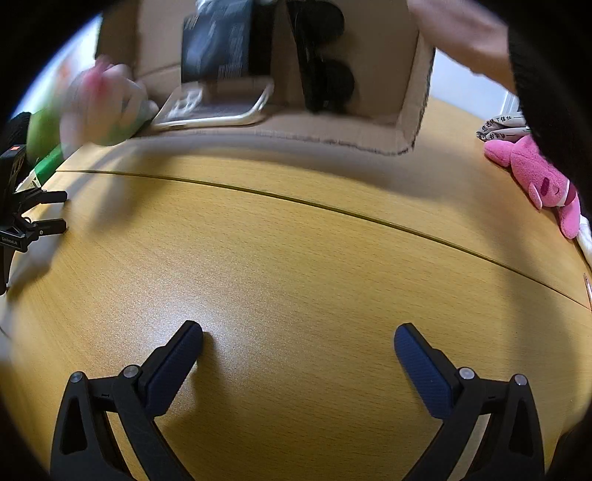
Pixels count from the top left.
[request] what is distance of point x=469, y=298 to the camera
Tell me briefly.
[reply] It's roughly 105 millimetres from the lens.
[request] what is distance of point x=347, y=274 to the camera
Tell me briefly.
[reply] It's roughly 117 millimetres from the lens.
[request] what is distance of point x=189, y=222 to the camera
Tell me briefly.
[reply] It's roughly 142 millimetres from the lens.
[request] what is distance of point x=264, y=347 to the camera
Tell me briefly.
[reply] It's roughly 95 millimetres from the lens.
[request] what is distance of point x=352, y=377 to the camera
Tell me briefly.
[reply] It's roughly 86 millimetres from the lens.
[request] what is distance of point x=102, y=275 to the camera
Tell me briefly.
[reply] It's roughly 115 millimetres from the lens.
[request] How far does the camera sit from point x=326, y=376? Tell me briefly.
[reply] It's roughly 86 millimetres from the lens.
